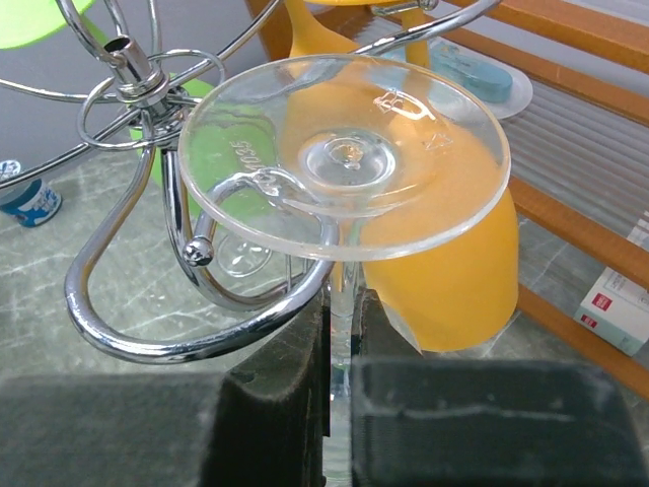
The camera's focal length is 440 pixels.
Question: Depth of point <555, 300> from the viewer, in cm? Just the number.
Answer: 40.0

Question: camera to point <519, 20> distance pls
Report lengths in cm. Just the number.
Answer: 19.6

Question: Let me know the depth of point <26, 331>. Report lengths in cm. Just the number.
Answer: 54.5

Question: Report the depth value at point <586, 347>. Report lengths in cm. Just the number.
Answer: 35.8

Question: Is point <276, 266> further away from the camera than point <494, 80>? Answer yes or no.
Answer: Yes

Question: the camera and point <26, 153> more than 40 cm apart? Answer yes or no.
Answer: Yes

